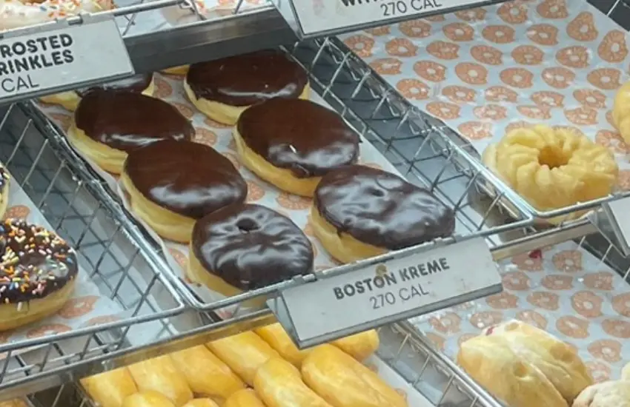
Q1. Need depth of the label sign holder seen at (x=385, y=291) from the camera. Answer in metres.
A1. approx. 0.935 m

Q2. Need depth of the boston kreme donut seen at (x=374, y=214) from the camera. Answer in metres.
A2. approx. 1.062 m

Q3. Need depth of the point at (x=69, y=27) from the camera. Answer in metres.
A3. approx. 0.898 m

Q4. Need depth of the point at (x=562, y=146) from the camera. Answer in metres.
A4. approx. 1.204 m

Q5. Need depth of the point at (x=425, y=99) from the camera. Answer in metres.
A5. approx. 1.257 m

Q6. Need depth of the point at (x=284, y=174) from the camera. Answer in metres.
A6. approx. 1.118 m

